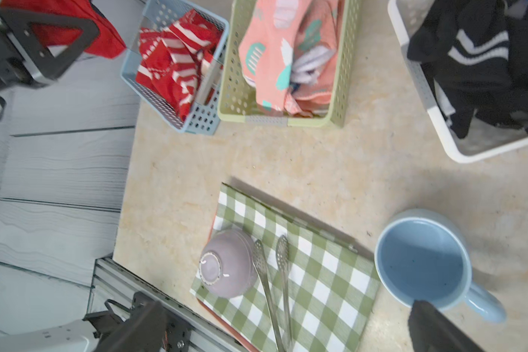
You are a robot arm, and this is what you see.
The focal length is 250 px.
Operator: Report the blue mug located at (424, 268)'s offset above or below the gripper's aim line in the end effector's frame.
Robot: 0.169 m down
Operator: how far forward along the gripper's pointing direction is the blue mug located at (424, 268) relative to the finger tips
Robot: 0.172 m
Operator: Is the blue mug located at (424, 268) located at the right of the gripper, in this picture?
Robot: yes
